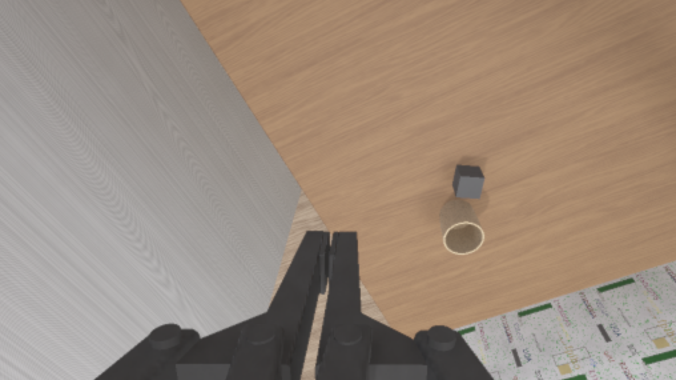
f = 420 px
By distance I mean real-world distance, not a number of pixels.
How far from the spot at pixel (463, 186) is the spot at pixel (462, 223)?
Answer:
44mm
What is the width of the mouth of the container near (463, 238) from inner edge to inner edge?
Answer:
45mm
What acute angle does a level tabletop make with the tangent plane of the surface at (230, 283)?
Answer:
90°
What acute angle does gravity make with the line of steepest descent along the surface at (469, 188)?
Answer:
90°
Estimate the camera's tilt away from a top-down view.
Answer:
32°
